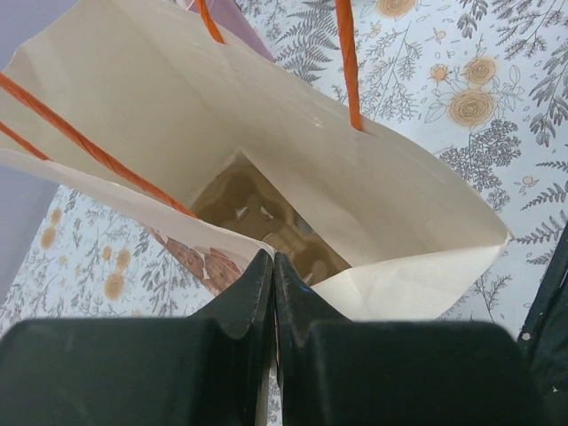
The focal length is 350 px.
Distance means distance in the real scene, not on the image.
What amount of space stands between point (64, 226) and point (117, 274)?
0.171m

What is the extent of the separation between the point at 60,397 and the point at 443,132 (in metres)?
0.390

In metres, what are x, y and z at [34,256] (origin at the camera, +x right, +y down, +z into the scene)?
(-0.432, 0.072, 0.612)

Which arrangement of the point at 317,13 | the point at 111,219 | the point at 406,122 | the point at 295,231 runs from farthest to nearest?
the point at 111,219
the point at 317,13
the point at 406,122
the point at 295,231

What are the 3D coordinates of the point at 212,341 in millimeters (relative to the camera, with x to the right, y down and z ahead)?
(-6, 12, 32)

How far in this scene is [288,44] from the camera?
1.546 ft

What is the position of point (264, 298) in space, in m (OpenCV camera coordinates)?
(-0.003, 0.022, 0.093)

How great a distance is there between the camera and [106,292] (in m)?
0.511

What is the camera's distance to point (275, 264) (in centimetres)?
12.3

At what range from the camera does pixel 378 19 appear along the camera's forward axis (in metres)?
0.420

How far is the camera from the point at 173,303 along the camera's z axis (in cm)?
45.2

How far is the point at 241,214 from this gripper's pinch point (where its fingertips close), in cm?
23.4

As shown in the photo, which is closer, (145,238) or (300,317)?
(300,317)

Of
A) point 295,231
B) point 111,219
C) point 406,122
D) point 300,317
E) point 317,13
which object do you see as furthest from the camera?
point 111,219

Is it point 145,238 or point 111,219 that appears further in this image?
point 111,219

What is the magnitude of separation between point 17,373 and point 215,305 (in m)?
0.057

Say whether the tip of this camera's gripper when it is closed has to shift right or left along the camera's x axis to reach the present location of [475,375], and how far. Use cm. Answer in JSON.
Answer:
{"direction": "right", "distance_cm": 1.9}

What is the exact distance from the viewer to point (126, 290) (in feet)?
1.622

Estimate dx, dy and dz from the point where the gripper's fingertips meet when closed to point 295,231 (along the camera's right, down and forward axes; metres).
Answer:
(0.020, -0.003, 0.201)

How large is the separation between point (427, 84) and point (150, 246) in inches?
16.05

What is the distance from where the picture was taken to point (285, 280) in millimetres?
106

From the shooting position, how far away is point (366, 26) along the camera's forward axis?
425 millimetres

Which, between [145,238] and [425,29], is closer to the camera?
[425,29]

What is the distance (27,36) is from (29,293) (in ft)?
1.375

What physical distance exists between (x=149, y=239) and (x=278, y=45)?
1.072 ft

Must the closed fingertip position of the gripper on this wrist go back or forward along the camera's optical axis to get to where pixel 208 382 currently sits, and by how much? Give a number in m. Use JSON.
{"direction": "back", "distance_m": 0.118}

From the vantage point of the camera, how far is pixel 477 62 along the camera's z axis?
35.7 centimetres
